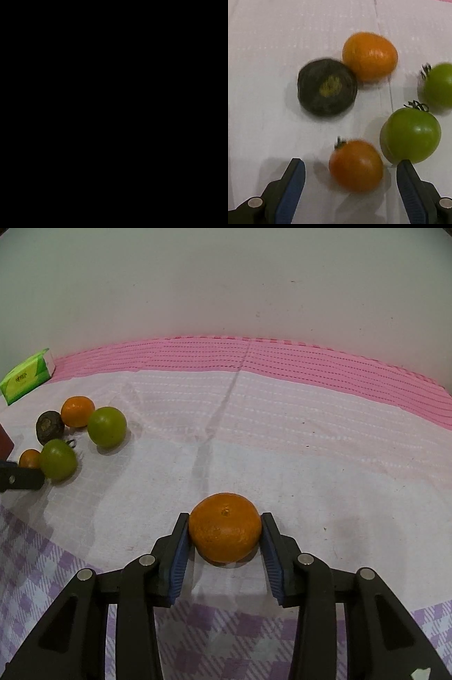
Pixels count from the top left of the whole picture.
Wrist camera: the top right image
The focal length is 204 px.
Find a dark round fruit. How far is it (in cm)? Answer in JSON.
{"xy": [327, 90], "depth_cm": 12.6}
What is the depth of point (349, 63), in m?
0.135
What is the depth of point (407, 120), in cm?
11.7
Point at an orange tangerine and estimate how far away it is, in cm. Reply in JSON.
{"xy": [369, 56], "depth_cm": 13.1}
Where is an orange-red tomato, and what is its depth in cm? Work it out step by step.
Location: (356, 165)
Edge pixels: (328, 166), (383, 166)
Size in pixels = 383 - 328 = 55 px
True size ≈ 3.1 cm
Distance from the camera = focal length * true size / size in pixels = 204 * 3.1 / 55 = 11.5 cm
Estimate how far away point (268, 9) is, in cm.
18.0
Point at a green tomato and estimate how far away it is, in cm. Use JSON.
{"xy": [410, 135], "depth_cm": 11.3}
